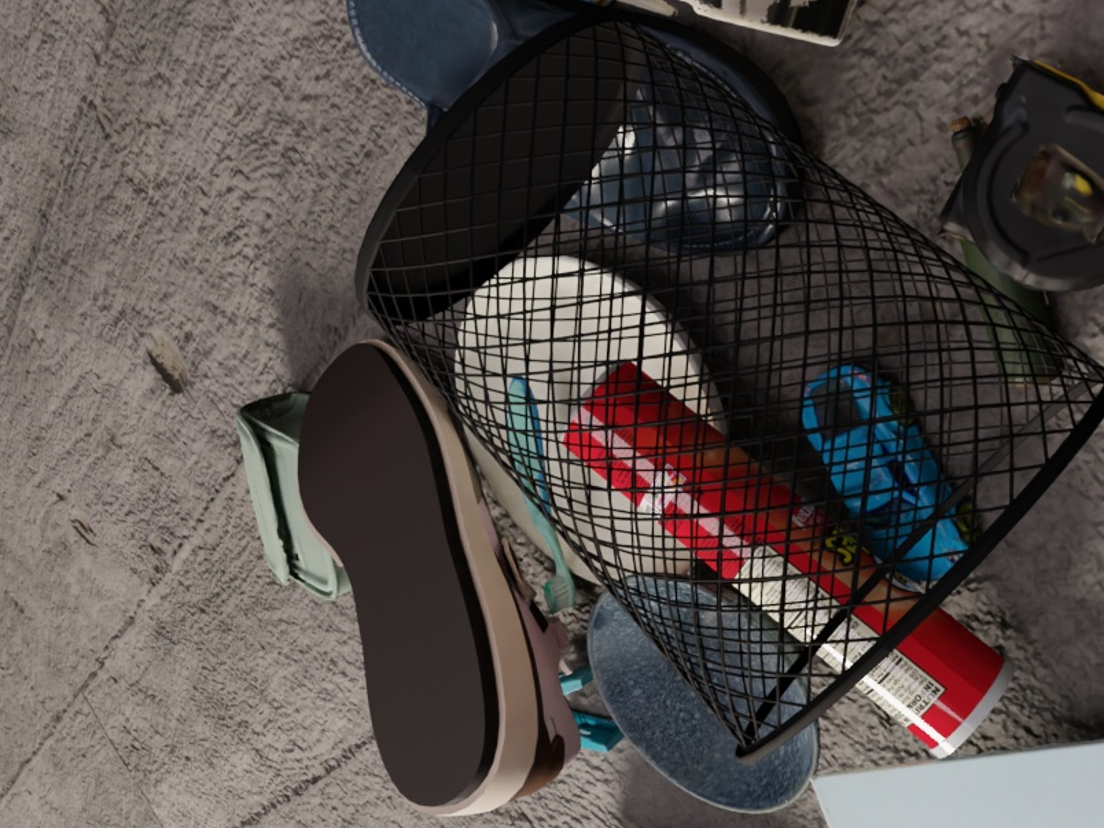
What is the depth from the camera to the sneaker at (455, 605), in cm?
73.7
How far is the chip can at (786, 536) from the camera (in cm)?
55.6
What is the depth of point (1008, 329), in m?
0.468
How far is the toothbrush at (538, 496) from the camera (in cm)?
66.8
